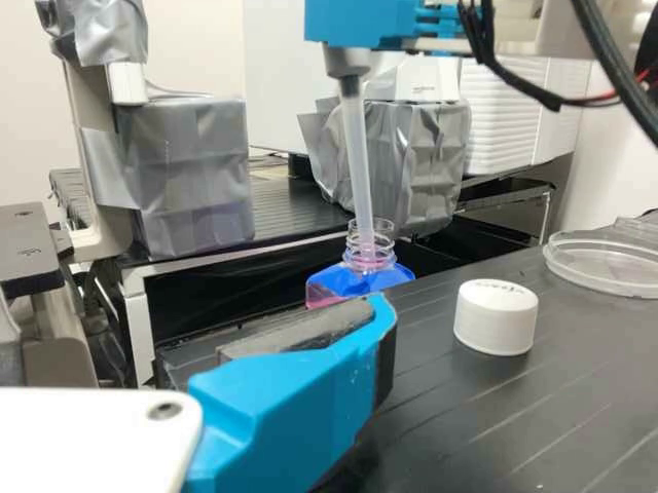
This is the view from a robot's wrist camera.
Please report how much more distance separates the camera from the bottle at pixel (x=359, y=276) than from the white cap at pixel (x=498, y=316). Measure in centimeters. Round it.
The bottle at pixel (x=359, y=276) is 10 cm farther back.
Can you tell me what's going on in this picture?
Robotic equipment with blue parts is working at a dark table, with a pale tube tip lowered into the neck of an open bottle.
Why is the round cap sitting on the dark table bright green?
It's actually white.
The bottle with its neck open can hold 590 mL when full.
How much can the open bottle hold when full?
590 mL
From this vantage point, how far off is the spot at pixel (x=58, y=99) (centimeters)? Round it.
The spot at pixel (x=58, y=99) sits about 82 cm away.
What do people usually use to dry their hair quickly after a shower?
A hair dryer
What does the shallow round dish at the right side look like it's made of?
It looks like it's made of clear plastic.
